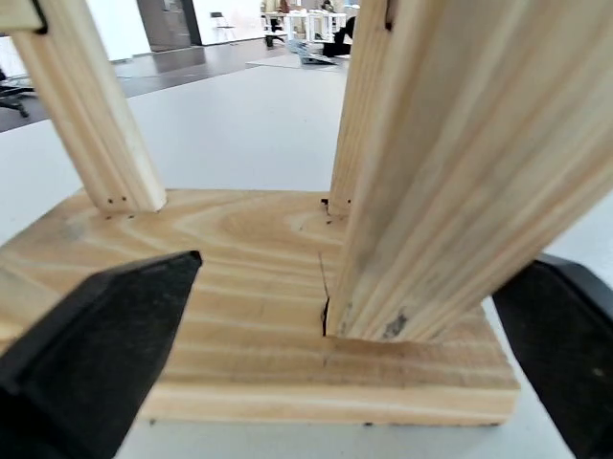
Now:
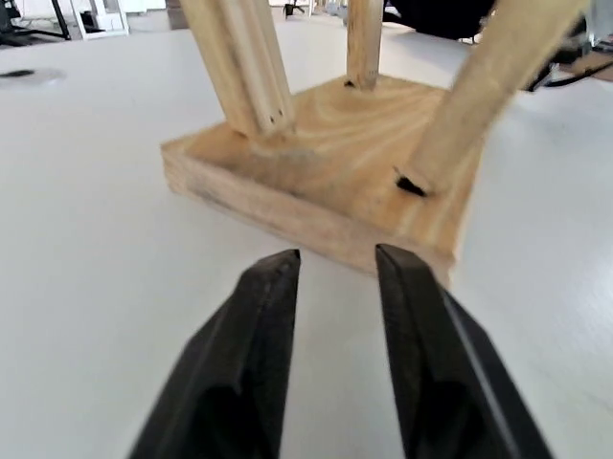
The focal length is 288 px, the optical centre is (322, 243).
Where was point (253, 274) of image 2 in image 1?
on the gripper
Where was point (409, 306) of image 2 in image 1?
on the gripper
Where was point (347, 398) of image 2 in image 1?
out of view
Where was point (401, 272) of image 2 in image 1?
on the gripper
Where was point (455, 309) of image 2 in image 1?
on the gripper
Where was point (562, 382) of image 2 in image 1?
out of view
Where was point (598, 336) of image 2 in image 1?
out of view
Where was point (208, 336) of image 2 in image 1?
on the gripper
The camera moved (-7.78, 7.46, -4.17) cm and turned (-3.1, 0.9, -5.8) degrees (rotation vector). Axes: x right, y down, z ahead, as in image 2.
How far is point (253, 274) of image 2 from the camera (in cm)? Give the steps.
In image 1: it moves with the camera, so can't triangulate
Estimated depth ≈ 7.3 cm
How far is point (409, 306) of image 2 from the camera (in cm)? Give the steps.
In image 1: it moves with the camera, so can't triangulate
Estimated depth ≈ 6.4 cm
